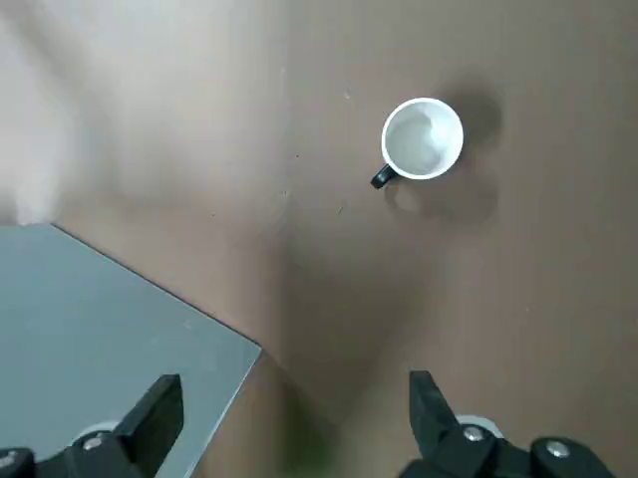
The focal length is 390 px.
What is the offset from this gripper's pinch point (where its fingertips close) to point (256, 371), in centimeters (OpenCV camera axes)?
(-9.2, 15.4, 45.5)

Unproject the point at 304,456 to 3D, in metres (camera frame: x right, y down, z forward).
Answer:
(-0.026, 0.351, 0.623)

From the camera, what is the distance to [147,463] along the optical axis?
0.11m

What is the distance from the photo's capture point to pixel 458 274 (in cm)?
55.8

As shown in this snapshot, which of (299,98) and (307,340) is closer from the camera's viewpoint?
(299,98)

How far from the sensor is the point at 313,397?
1.993 feet

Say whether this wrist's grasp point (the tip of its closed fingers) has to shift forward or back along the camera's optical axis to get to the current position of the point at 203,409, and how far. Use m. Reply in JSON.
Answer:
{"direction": "forward", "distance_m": 0.262}

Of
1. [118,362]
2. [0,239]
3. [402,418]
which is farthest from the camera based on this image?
[402,418]

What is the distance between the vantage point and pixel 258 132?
0.56 m

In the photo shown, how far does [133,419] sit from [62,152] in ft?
2.05

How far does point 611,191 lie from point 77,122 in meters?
0.78

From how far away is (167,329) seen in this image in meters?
0.52

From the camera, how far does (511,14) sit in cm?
50.3

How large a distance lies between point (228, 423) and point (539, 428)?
0.48 m

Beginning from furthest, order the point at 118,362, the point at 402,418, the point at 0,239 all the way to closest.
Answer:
the point at 402,418
the point at 0,239
the point at 118,362

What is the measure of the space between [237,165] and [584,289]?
52.8cm

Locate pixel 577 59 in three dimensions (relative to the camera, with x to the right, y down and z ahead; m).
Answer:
(0.338, -0.238, 0.502)

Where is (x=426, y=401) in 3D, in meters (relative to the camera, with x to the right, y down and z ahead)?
(0.032, 0.049, 0.116)

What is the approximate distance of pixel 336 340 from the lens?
590 mm

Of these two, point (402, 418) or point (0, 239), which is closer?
point (0, 239)

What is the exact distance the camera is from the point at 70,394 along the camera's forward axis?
34.8 centimetres

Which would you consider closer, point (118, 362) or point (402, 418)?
point (118, 362)

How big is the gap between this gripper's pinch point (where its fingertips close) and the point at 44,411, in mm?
291

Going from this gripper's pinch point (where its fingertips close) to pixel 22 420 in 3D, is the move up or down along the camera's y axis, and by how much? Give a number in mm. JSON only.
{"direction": "down", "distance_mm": 89}

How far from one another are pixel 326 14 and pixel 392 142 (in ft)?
0.65

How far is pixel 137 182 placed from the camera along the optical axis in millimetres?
588

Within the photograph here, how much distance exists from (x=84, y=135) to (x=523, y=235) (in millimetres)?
668
